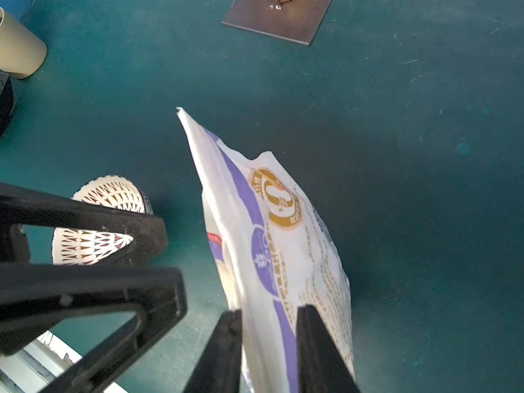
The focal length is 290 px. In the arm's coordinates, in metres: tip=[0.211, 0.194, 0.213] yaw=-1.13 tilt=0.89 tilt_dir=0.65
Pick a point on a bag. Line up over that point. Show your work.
Bag: pixel (275, 253)
Going straight down, the gripper lands at: (260, 333)
Error right in the picture ≈ 0.002 m
Error up in the picture ≈ 0.027 m
Picture right, in the arm's axes = (cos(yaw), sin(yaw)) = (cos(-1.13), sin(-1.13)) = (0.427, -0.904)
Picture up, in the arm's axes = (-sin(yaw), cos(yaw)) = (0.904, 0.427)
Move = error right × picture right + error up × picture up = 0.002 × (0.427, -0.904) + 0.027 × (0.904, 0.427) = (0.025, 0.010) m
New position = tip + move = (0.211, 0.194) + (0.025, 0.010) = (0.236, 0.204) m
Distance to move = √(0.025² + 0.010²) = 0.027 m
Lined up before moving (within 0.02 m)? 0.027 ≥ 0.02, so no
